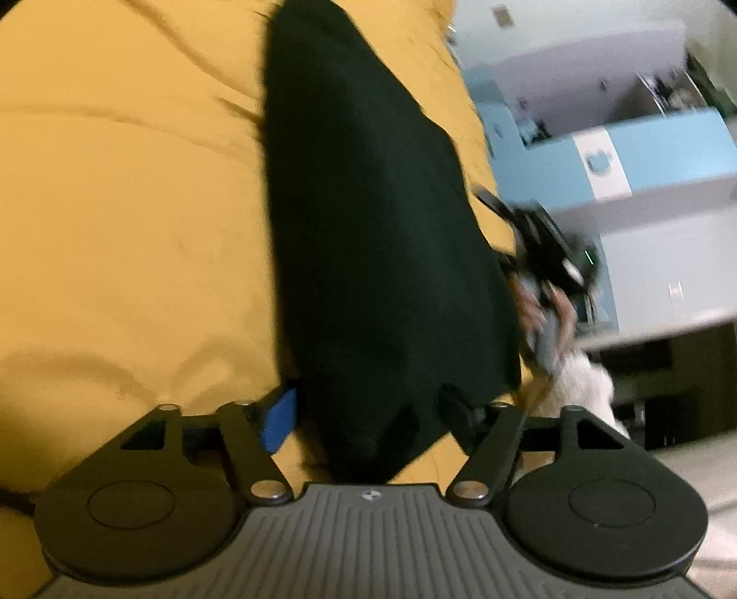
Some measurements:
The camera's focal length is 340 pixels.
deeper object, pixel (412, 81) vs the yellow bedspread seen at (129, 184):
pixel (412, 81)
pixel (648, 257) depth from viewpoint:
105.7 cm
camera range to pixel (176, 320):
11.3 cm
